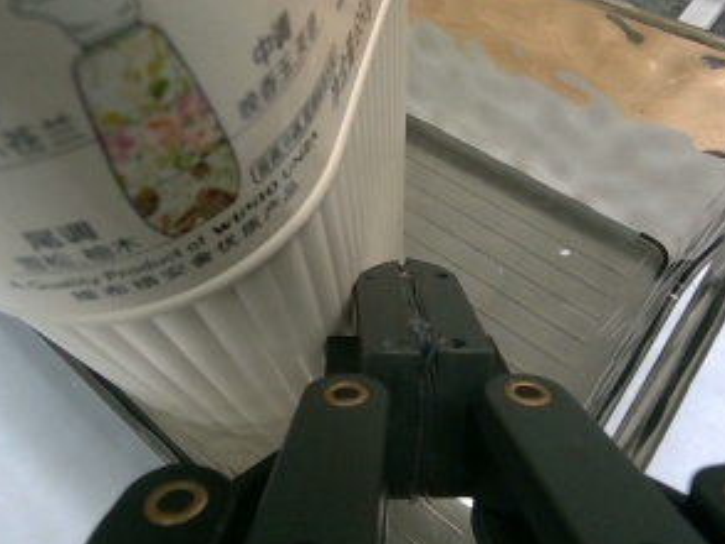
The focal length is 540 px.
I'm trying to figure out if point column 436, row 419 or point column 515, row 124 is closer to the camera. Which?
point column 436, row 419

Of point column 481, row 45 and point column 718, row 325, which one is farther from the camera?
point column 481, row 45

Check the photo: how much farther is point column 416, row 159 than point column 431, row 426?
135mm

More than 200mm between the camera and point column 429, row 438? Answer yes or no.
no

